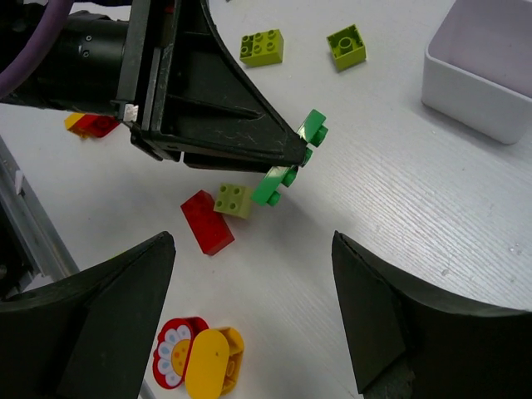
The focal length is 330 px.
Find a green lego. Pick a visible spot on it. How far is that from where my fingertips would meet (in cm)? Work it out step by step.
Where the fingertips would meet: at (252, 240), depth ≈ 14.9 cm
Green lego: at (261, 49), depth ≈ 37.2 cm
Forward = object depth - fingertip depth = 37.2 - 14.9 = 22.3 cm
Right of the fingertips ≈ 0.1 cm
Down from the fingertips ≈ -19.5 cm
Distance = √(forward² + right² + down²) = √(22.3² + 0.1² + (-19.5)²) = 29.6 cm
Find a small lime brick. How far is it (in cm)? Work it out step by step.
Pixel: (233, 201)
Edge pixels: (218, 196), (251, 204)
Apparent size = √((251 - 218)² + (204 - 196)²) = 34 px
Real size ≈ 3.6 cm
Depth = focal length × real size / apparent size = 330 × 3.6 / 34 = 34.9 cm
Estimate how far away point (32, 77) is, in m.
0.183
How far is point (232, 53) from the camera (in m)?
0.413
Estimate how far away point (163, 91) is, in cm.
16.5
